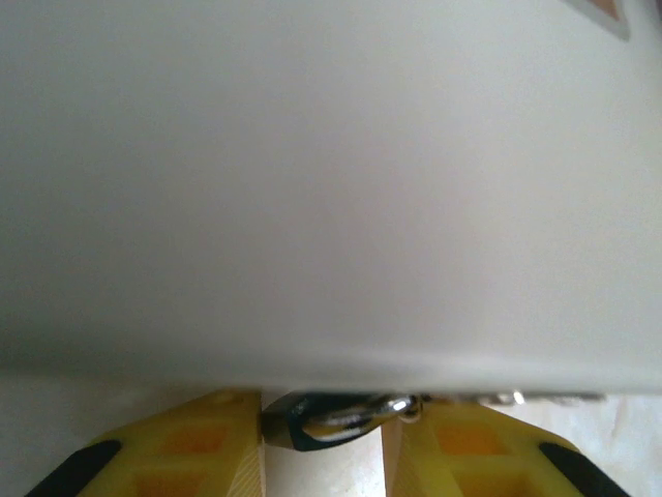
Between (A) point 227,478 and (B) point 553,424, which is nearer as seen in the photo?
(A) point 227,478

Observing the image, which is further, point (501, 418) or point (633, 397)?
point (633, 397)

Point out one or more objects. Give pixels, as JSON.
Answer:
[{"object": "silvery shackle", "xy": [362, 411]}, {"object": "padlock", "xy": [296, 428]}]

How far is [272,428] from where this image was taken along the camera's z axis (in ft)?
0.256

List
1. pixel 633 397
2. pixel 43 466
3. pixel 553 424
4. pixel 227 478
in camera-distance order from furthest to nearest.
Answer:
pixel 633 397, pixel 553 424, pixel 43 466, pixel 227 478

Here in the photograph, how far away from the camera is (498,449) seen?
6.5cm

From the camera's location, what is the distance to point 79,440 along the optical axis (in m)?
0.084

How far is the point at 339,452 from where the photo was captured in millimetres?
111

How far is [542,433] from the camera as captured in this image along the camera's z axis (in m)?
0.068

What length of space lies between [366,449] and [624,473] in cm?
12.6

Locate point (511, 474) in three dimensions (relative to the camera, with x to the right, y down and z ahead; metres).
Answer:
(0.027, 0.032, 0.059)

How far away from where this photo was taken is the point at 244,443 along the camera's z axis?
64 millimetres

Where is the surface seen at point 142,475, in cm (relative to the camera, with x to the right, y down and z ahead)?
(-2.7, 3.3, 5.9)

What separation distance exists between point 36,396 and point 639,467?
0.220 meters

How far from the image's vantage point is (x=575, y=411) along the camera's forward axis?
0.528 feet

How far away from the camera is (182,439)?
0.071 m

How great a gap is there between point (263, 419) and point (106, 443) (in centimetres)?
2.7
